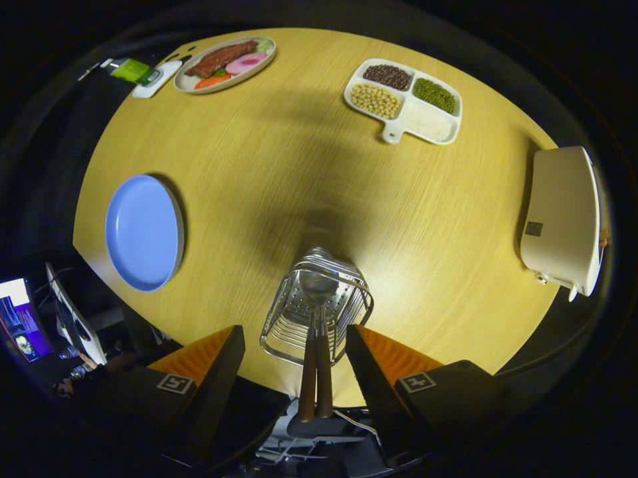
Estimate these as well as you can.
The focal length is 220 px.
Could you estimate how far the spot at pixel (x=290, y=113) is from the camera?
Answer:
24.6 centimetres.
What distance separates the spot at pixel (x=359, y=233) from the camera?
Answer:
24.0 centimetres.
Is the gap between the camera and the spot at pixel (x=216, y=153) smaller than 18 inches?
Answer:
Yes.
